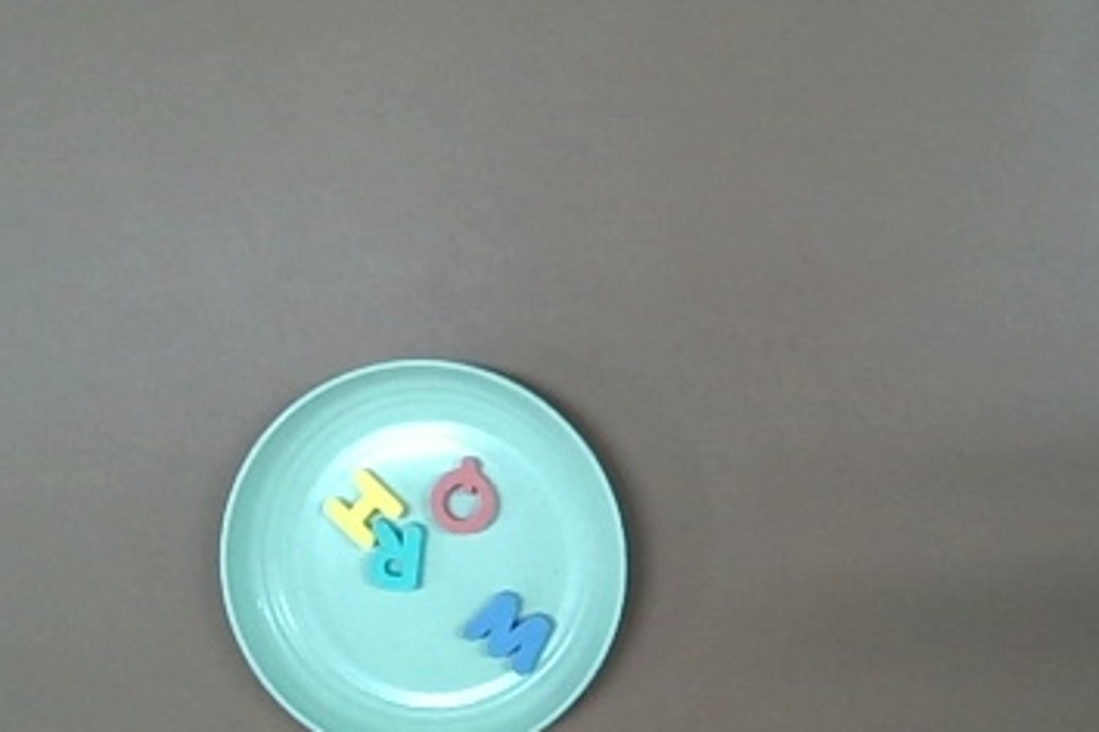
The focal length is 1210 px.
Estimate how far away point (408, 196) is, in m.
0.608
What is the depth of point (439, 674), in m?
0.608
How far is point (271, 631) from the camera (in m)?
0.605
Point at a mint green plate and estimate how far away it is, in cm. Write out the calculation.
Location: (374, 665)
Endpoints: (221, 562), (625, 562)
Size in the image = 625 - 221 = 404 px
Real size ≈ 20.0 cm
Distance = focal length · real size / size in the image = 1210 · 20.0 / 404 = 59.9 cm
